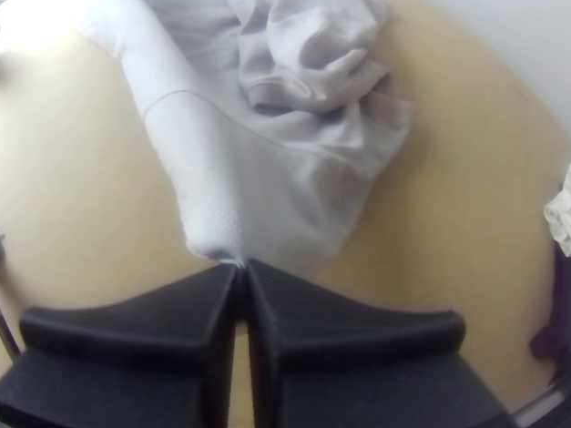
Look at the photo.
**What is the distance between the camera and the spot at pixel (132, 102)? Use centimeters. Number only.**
29.8

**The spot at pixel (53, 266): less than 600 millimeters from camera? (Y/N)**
Y

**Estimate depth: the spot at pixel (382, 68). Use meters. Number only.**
0.309

